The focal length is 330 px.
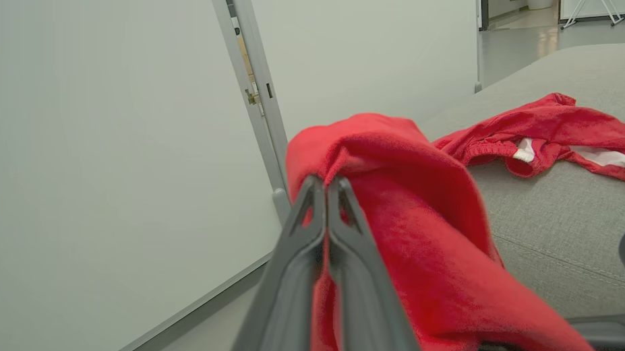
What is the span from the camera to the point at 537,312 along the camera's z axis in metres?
0.12

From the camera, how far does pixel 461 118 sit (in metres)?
0.67

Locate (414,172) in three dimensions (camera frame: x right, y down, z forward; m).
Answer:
(0.036, -0.001, 0.118)

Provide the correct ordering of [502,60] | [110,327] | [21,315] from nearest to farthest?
[21,315]
[110,327]
[502,60]

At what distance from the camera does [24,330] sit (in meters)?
0.58

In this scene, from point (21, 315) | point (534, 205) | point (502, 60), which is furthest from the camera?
point (502, 60)

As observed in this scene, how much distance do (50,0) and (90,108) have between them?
7.14 inches

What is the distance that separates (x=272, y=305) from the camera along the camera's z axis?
6.5 cm

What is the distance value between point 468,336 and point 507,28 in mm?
4831

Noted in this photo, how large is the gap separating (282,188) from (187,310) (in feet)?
1.20

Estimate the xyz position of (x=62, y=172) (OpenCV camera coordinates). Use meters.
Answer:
(-0.440, -0.005, 0.574)

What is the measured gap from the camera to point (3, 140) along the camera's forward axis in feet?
1.69

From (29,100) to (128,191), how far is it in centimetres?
22.3

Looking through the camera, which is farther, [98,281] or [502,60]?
[502,60]

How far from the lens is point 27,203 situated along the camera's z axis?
552mm

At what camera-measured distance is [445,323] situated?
0.392 feet

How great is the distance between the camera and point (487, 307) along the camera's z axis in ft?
0.38

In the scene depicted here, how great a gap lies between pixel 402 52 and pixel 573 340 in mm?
1029

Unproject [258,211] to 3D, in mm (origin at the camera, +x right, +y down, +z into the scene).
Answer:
(-135, 90, 837)

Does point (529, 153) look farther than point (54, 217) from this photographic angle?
No

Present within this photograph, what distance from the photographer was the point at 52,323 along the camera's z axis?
2.006 feet

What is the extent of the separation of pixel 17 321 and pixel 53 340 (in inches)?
3.02
